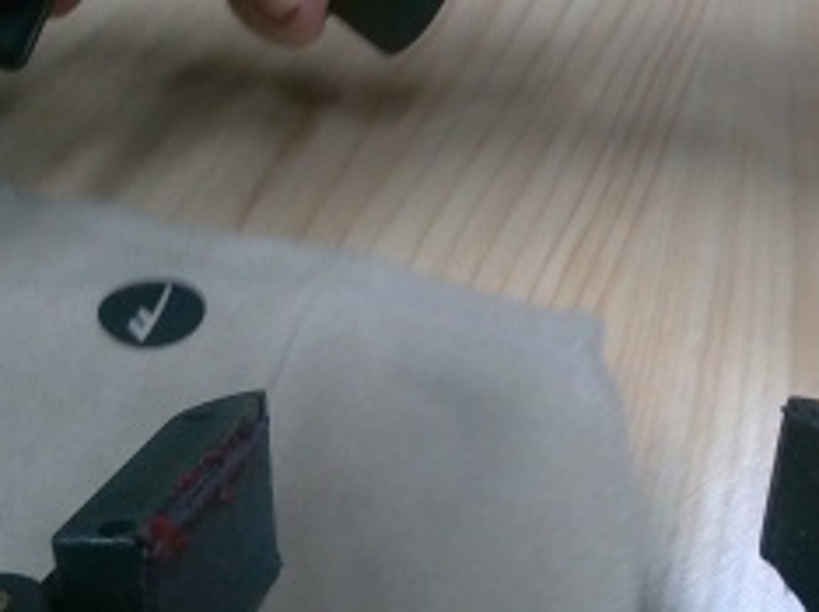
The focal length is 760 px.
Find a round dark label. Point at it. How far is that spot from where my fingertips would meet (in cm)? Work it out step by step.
Where the fingertips would meet: pixel (520, 463), depth ≈ 11.2 cm
Round dark label: pixel (148, 312), depth ≈ 13.2 cm
Ahead = object depth - fingertip depth = 13.2 - 11.2 = 2.0 cm
Right of the fingertips ≈ -6.3 cm
Down from the fingertips ≈ -2.5 cm
Straight-line distance = √(ahead² + right² + down²) = √(2.0² + (-6.3)² + (-2.5)²) = 7.1 cm
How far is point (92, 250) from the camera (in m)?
0.149
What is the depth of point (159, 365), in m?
0.124
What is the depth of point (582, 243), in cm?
16.2
